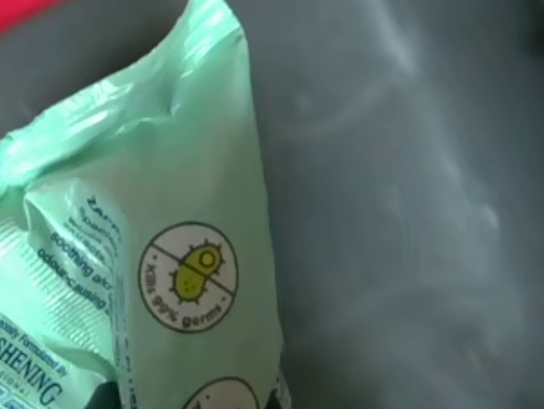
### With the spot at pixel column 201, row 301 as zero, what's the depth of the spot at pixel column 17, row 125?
1.3 inches

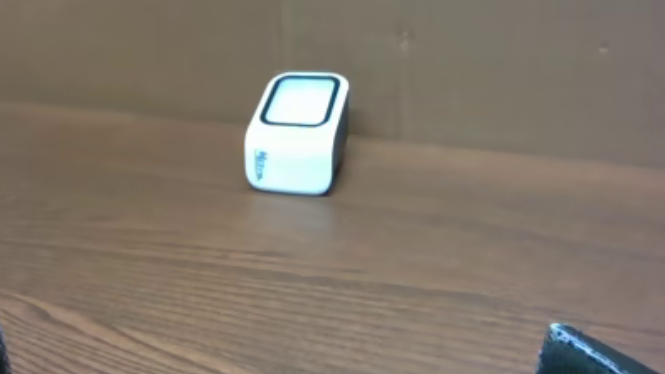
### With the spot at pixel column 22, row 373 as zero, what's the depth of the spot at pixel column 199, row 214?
6.9 inches

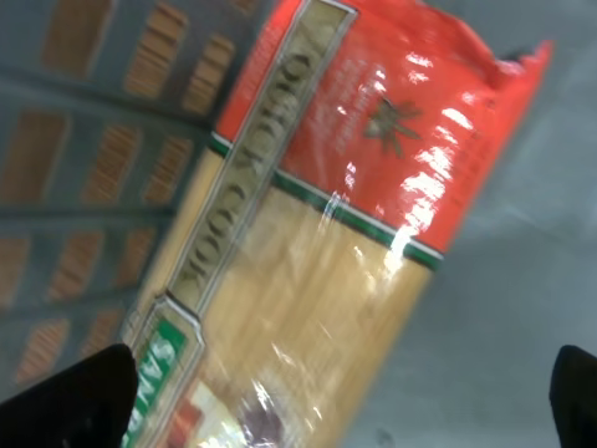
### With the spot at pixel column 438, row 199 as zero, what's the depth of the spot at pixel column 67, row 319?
2.0 inches

